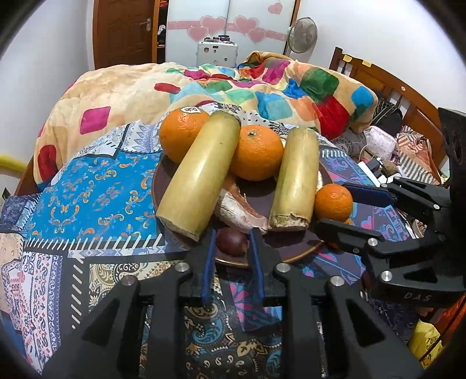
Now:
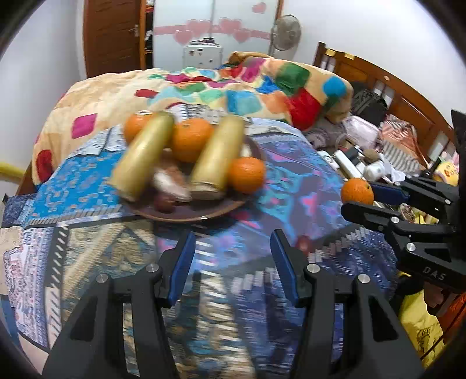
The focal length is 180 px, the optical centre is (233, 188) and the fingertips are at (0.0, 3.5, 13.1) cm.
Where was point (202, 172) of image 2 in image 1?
[292, 203]
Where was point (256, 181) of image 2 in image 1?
[346, 214]
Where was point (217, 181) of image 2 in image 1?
[307, 214]
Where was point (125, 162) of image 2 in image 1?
[181, 183]
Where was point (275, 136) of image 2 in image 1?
[325, 150]
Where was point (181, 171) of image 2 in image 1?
[240, 191]
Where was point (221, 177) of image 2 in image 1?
[310, 209]
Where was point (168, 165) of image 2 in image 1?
[228, 184]
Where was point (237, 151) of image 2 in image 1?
[316, 173]
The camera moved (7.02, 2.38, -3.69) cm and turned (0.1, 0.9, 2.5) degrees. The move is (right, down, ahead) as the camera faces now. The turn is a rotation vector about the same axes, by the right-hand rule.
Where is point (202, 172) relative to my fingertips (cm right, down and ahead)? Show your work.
Same point in image 1: (292, 203)
Lens distortion: small
With the camera's turn undone = (292, 203) rotated by (-0.1, -0.9, -2.5) degrees = (289, 201)
Shift in x = 289 − 202 = 87 px
Pixels from centre = 289 − 233 = 56 px
Depth = (focal length × move right − pixels from centre × move ahead) / shift = (180 × 7.02 − 56 × (-3.69)) / 87 = (1263.6 − (-206.64)) / 87 = 1470.24 / 87 = 16.9 cm
Right of the camera = (x − centre x) × depth / focal length = (202 − 233) × 16.9 / 180 = -2.9 cm
Down from the camera = (y − centre y) × depth / focal length = (172 − 188) × 16.9 / 180 = -1.5 cm
From the fingertips = (right, down, depth) − fingertips = (-2.9, -1.5, 16.9) − (0.0, 3.5, 13.1) = (-2.9, -5.0, 3.8) cm
Between the fingers? no
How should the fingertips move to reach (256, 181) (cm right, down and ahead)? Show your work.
Same point in image 1: (346, 214)
Lens distortion: too large to triangulate
Depth ≈ 16.5 cm
Right of the camera = (x − centre x) × depth / focal length = (256 − 233) × 16.5 / 180 = 2.1 cm
Down from the camera = (y − centre y) × depth / focal length = (181 − 188) × 16.5 / 180 = -0.6 cm
From the fingertips = (right, down, depth) − fingertips = (2.1, -0.6, 16.5) − (0.0, 3.5, 13.1) = (2.1, -4.1, 3.4) cm
Between the fingers? no
